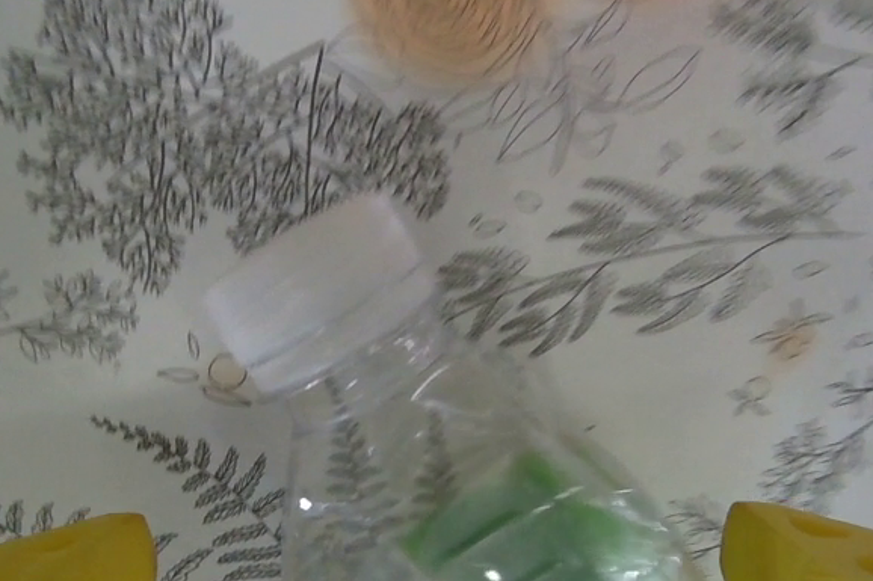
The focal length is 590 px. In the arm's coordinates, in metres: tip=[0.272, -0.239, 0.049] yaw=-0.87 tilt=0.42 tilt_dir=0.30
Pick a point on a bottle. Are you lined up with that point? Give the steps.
Bottle: at (391, 577)
Going straight down, the gripper lands at: (408, 477)
Offset right in the image: about -0.005 m
Offset up in the image: about -0.018 m
Image right, in the arm's axes = (cos(yaw), sin(yaw)) = (cos(-0.87), sin(-0.87)) = (0.645, -0.764)
Image up, in the arm's axes = (-sin(yaw), cos(yaw)) = (0.764, 0.645)
Move = offset right * image right + offset up * image up = -0.005 * (0.645, -0.764) + (-0.018) * (0.764, 0.645) = (-0.017, -0.008) m
Goal = tip + move = (0.272, -0.239) + (-0.017, -0.008) = (0.255, -0.247) m
Length of the move = sqrt((-0.017)^2 + (-0.008)^2) = 0.019 m
Lined up (within 0.02 m)? 0.019 < 0.02, so yes
